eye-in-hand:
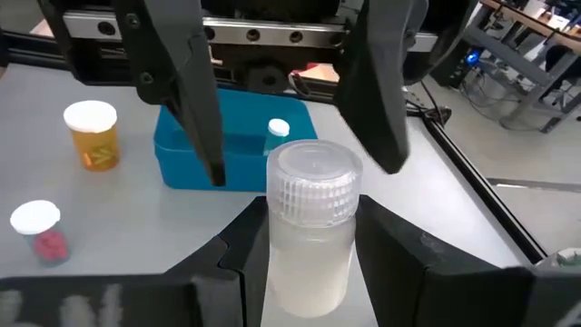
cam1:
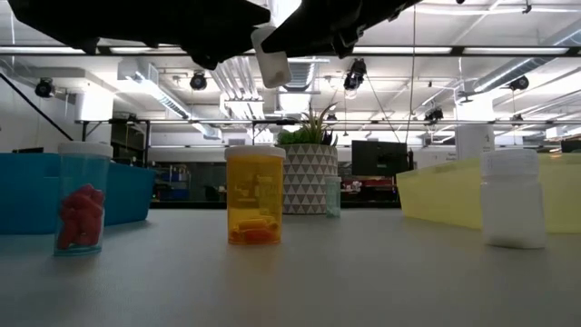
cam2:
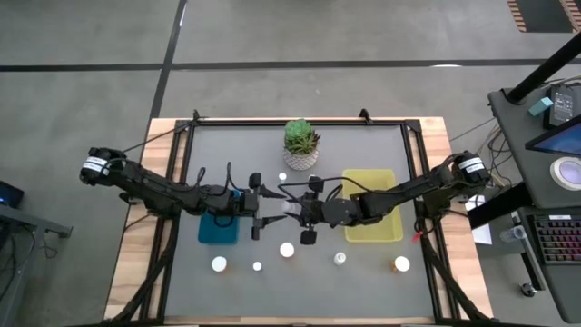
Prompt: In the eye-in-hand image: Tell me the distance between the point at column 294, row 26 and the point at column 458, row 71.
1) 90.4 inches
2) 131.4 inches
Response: 2

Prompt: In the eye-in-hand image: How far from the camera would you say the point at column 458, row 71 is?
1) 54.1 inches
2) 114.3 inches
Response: 2

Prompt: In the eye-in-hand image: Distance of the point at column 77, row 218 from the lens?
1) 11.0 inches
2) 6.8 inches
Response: 1

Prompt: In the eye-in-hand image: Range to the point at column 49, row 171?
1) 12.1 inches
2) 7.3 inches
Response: 1

